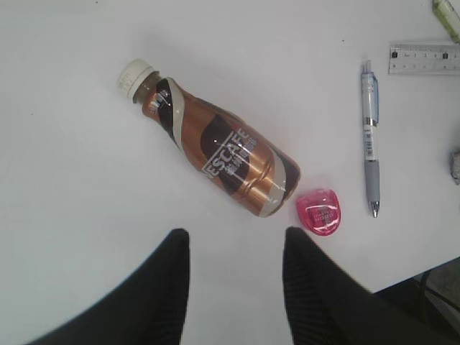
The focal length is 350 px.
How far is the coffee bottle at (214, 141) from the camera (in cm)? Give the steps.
Physical size ~ 16.3 cm
Edge pixels: (124, 71), (287, 197)
Size in pixels = sqrt((287 - 124)**2 + (197 - 71)**2) = 206 px
Depth = focal length * physical size / size in pixels = 350 * 16.3 / 206 = 27.7 cm
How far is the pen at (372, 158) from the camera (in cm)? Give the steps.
Physical size ~ 15.0 cm
Edge pixels: (369, 61), (374, 217)
Size in pixels = sqrt((374 - 369)**2 + (217 - 61)**2) = 156 px
Depth = focal length * physical size / size in pixels = 350 * 15.0 / 156 = 33.7 cm
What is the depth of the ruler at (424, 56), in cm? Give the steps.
Physical size ~ 2.8 cm
Edge pixels: (424, 44), (424, 74)
Size in pixels = 74 - 44 = 30 px
Depth = focal length * physical size / size in pixels = 350 * 2.8 / 30 = 32.7 cm
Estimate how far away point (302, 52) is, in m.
0.336
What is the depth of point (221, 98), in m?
0.329
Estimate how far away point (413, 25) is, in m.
0.347
